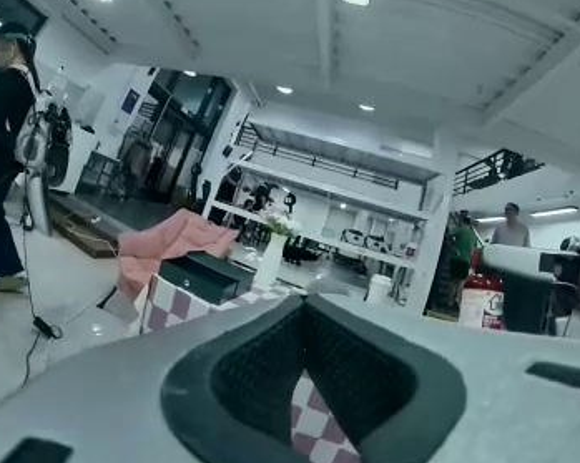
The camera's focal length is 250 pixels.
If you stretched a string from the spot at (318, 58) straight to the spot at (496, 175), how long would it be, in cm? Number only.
582.0
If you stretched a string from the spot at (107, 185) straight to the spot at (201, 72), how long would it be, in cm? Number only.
313.7
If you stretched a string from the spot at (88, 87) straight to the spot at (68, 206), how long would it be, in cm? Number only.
189.8
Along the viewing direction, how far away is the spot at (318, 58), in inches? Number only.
95.7
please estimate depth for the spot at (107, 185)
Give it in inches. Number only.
173.7
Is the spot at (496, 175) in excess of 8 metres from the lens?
no
